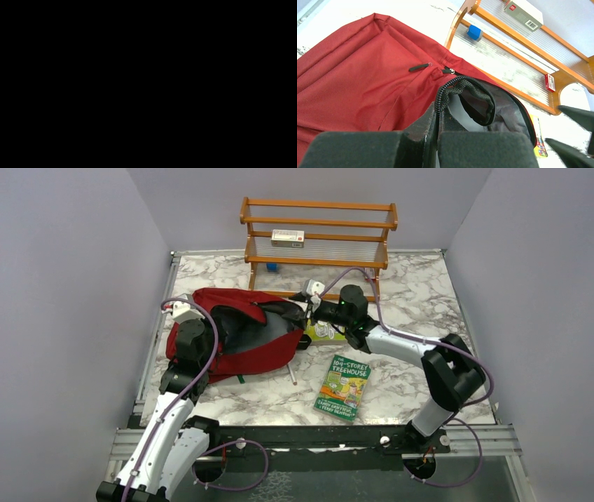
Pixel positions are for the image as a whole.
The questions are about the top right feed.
<question>How far off is the small blue block at pixel (474, 32) from whoever took this picture? Reply in plain English.</question>
<answer>Roughly 51.7 cm.</answer>
<question>The small blue block at pixel (474, 32), left of the hand or right of it? Reply in plain English.</question>
<answer>It's right for the small blue block at pixel (474, 32).</answer>
